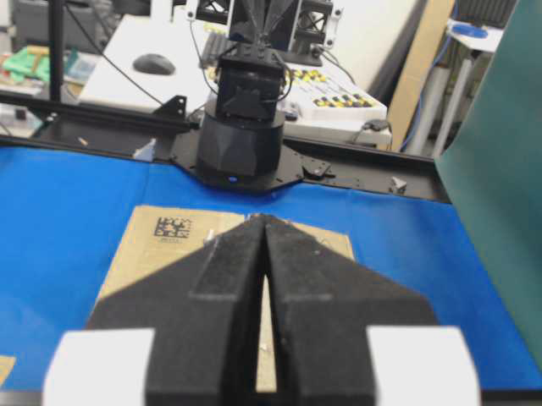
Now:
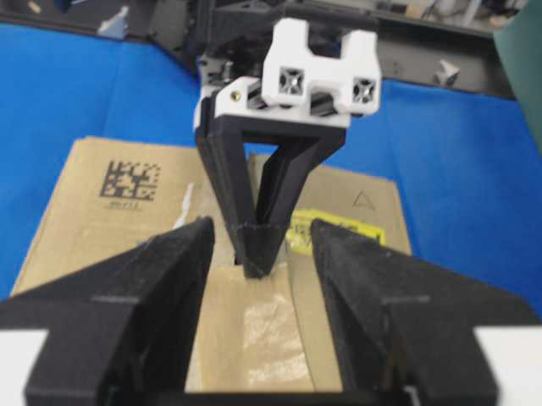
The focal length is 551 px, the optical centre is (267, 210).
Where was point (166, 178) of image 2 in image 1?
[195, 227]
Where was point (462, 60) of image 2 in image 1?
[412, 178]
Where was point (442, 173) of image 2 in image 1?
[393, 251]
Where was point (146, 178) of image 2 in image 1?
[183, 226]
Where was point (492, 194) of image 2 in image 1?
[432, 265]
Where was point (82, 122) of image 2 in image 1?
[124, 214]
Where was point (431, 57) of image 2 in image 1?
[386, 175]
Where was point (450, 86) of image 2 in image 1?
[400, 194]
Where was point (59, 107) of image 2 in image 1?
[107, 205]
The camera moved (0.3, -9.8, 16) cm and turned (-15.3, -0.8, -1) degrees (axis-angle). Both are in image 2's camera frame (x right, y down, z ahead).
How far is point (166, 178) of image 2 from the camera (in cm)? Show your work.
Match in image 1: (195, 227)
Lens distortion: small
Corrected for the turn = (195, 227) rotated by (15.3, 0.8, 1) degrees = (202, 76)
Disparity in y = 76 - 178 = -102 px
Pixels from centre = 76 - 210 = -134 px
Depth = (focal length × move down - pixels from centre × move ahead) / disparity = (551 × (-9.8) - (-134) × 16) / (-102) = (-5399.8 - (-2144)) / (-102) = -3255.8 / (-102) = 31.9 cm
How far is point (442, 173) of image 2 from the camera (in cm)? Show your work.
Match in image 1: (393, 251)
Lens distortion: small
Corrected for the turn = (393, 251) rotated by (15.3, 0.8, 1) degrees = (404, 105)
Disparity in y = 105 - 173 = -68 px
Pixels from centre = 105 - 210 = -105 px
Depth = (focal length × move down - pixels from centre × move ahead) / disparity = (551 × (-9.8) - (-105) × 16) / (-68) = (-5399.8 - (-1680)) / (-68) = -3719.8 / (-68) = 54.7 cm
